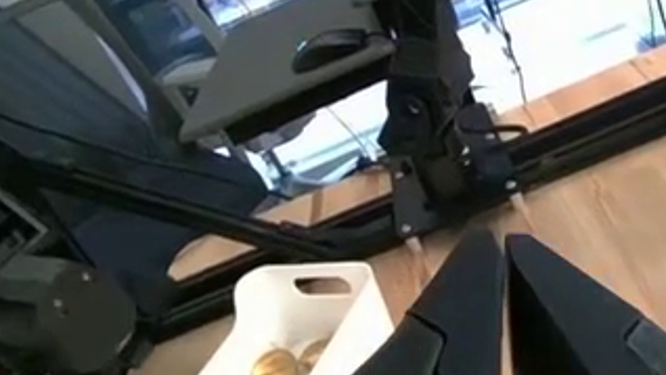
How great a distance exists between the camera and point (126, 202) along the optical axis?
2.135ft

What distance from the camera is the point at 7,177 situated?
0.640 metres

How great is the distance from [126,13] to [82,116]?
0.328 meters

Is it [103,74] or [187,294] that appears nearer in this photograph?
[187,294]

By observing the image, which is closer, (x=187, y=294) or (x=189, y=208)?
(x=189, y=208)

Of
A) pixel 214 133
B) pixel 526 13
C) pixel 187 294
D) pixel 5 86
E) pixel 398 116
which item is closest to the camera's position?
pixel 398 116

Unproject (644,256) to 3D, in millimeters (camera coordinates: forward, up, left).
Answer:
(496, -54, -239)

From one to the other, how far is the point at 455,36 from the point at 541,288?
1.690 ft

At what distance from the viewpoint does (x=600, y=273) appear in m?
0.505

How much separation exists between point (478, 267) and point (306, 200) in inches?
29.66

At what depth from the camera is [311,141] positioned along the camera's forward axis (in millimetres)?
2886

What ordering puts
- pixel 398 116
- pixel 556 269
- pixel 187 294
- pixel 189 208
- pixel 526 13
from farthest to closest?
pixel 526 13, pixel 187 294, pixel 189 208, pixel 398 116, pixel 556 269

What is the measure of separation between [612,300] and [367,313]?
424mm

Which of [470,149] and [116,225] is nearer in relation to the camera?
[470,149]

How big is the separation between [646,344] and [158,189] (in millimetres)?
627

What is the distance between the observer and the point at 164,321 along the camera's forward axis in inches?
28.69

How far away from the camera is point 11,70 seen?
1.975m

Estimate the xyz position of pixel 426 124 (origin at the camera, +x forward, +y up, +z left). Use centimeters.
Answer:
(59.7, 5.6, -8.4)

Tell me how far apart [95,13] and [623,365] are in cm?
216.3

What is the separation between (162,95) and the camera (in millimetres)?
2162

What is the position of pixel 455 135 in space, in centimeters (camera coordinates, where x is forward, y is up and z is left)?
(62.0, 4.8, -11.4)

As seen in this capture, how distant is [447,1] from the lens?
54.3 centimetres

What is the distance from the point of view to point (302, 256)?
2.223 ft
